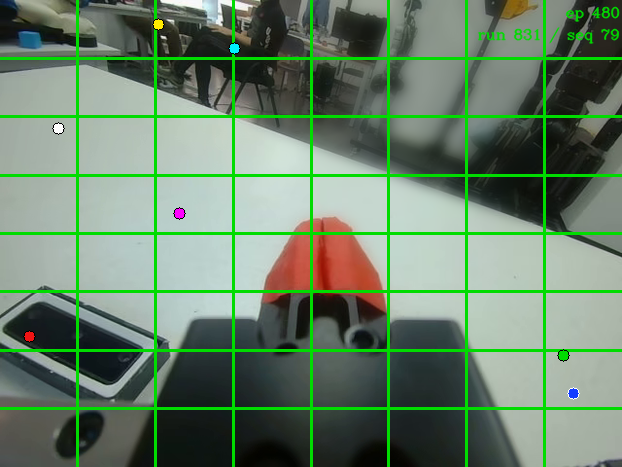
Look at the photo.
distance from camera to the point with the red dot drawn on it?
Roughly 0.179 m.
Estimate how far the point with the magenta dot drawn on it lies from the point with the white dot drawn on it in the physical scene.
The distance is about 0.300 m.
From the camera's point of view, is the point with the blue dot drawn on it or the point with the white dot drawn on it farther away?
Probably the point with the white dot drawn on it.
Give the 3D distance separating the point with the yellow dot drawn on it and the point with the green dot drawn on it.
3.963 m
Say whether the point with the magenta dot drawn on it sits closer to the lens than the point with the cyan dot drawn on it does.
Yes.
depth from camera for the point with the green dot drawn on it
Its depth is about 0.313 m.
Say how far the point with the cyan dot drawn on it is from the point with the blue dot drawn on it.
I'd say 3.037 m.
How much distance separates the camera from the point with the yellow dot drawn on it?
It's about 2.855 m away.
